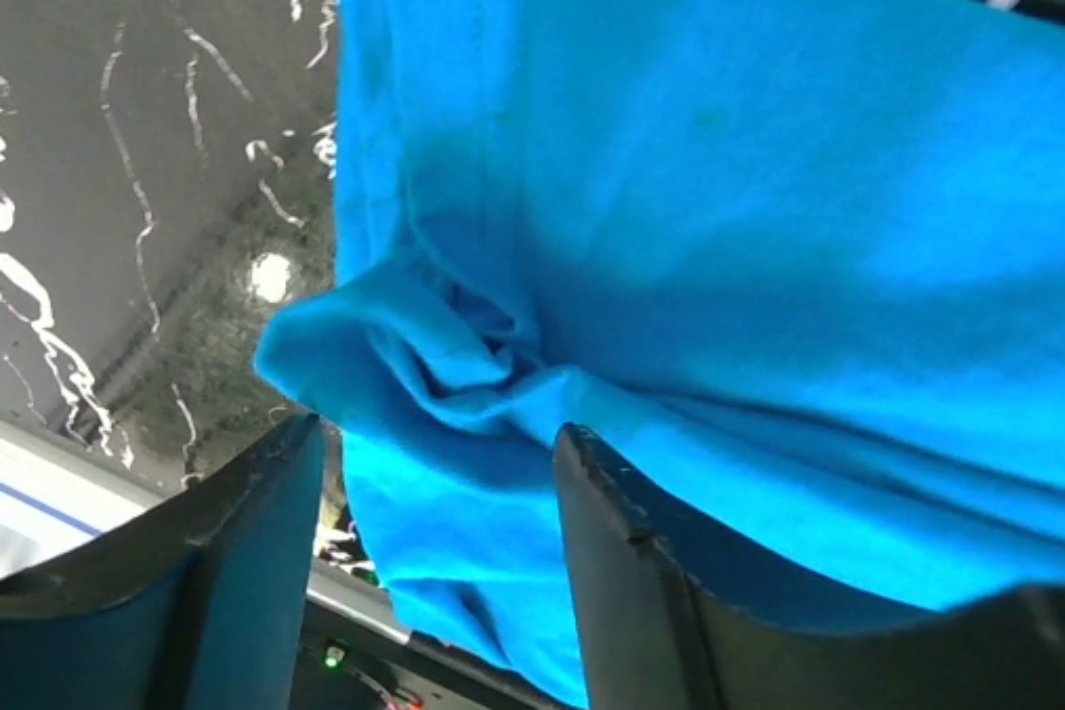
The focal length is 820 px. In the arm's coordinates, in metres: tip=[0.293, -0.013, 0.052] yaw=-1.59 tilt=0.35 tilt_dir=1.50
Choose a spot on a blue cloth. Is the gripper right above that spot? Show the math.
Blue cloth: pixel (746, 206)
Spot straight below the gripper: (465, 380)
Error right in the picture ≈ 0.039 m
Error up in the picture ≈ 0.043 m
Picture right, in the arm's axes = (cos(yaw), sin(yaw)) = (cos(-1.59), sin(-1.59)) = (-0.019, -1.000)
Picture up, in the arm's axes = (-sin(yaw), cos(yaw)) = (1.000, -0.019)
Move = error right × picture right + error up × picture up = 0.039 × (-0.019, -1.000) + 0.043 × (1.000, -0.019) = (0.042, -0.040) m
New position = tip + move = (0.293, -0.013) + (0.042, -0.040) = (0.335, -0.053) m
Length of the move = √(0.042² + (-0.040)²) = 0.058 m
Lined up (within 0.02 m)? 0.058 ≥ 0.02, so no
